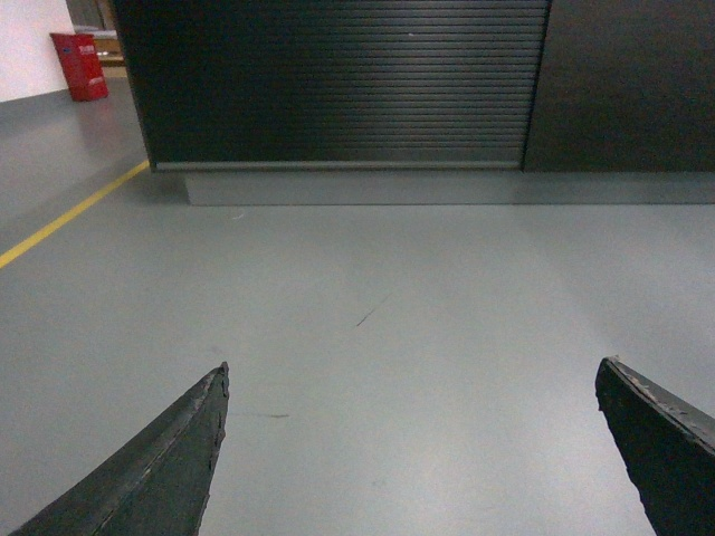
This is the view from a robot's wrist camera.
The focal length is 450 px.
> If I'm looking through this camera, how far away is the surface at (535, 82) in m?
about 1.44 m
> how about the surface at (137, 458), is it farther than 0.12 m from the camera
Answer yes or no.
no
> At what distance from the camera does the surface at (342, 116) appear in m?
about 1.53 m
